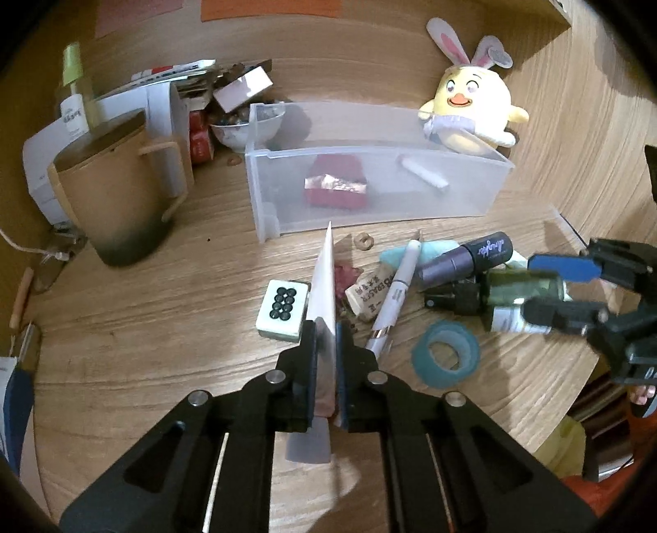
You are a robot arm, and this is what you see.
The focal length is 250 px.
* **lens-to-red box located at <337, 185> distance:** 18.0 centimetres
* **pixel <260, 186> z-depth:** 16.1 centimetres
* **closest to lens, the thin pink card located at <325, 279> or pixel <389, 80>:** the thin pink card located at <325, 279>
* **depth at the mahjong tile located at <283, 310>:** 14.2 centimetres
